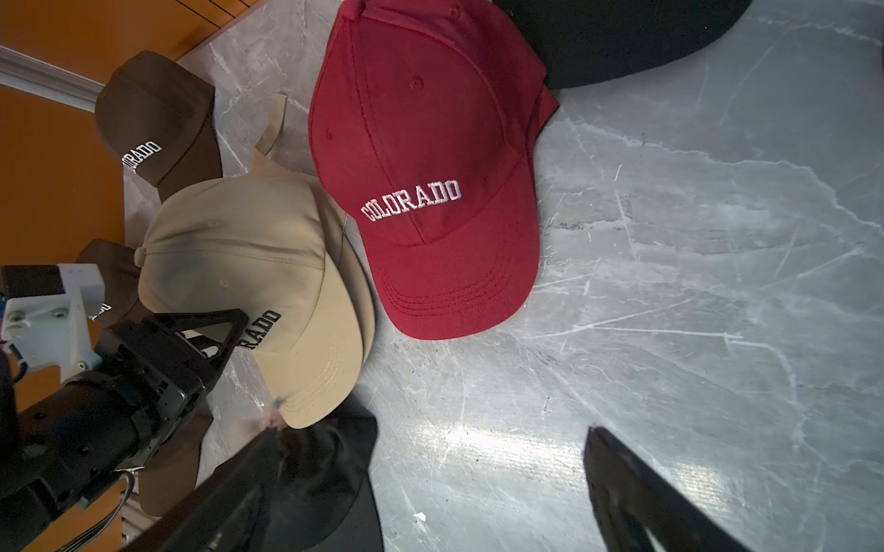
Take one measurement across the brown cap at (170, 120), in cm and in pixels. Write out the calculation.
True span ≈ 15.7 cm
Edges: (127, 166), (207, 82)
Apparent span = √((207 − 127)² + (166 − 82)²) = 116 px
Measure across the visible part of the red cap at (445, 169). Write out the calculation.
True span ≈ 16.6 cm
Edges: (316, 169), (532, 169)
Apparent span = 532 − 316 = 216 px
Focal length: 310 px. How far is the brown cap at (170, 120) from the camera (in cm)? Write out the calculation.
Depth = focal length × true span ÷ apparent span = 310 × 15.7 ÷ 116 = 42.0 cm
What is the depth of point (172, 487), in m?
0.493
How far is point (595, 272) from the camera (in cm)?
24.0
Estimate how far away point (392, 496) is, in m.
0.324
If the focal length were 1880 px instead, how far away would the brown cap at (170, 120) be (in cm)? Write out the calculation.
Depth = focal length × true span ÷ apparent span = 1880 × 15.7 ÷ 116 = 254.4 cm
